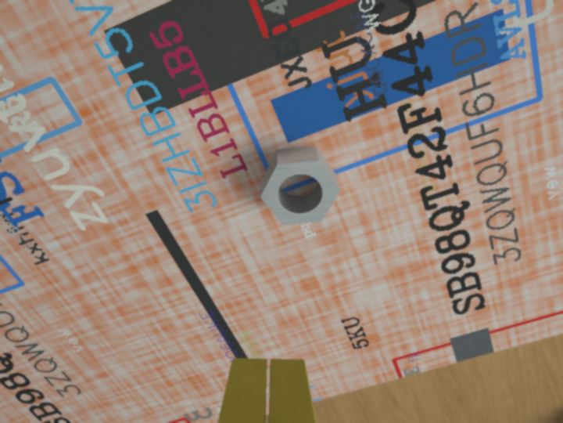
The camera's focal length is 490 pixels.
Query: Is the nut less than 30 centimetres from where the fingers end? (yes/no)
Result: Yes.
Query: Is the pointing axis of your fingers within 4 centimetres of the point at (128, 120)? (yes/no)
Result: No.
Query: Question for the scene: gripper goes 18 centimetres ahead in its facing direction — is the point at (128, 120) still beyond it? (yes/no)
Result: No.
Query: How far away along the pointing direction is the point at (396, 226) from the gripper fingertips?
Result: About 13.2 centimetres.
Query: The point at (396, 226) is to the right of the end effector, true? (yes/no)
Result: Yes.
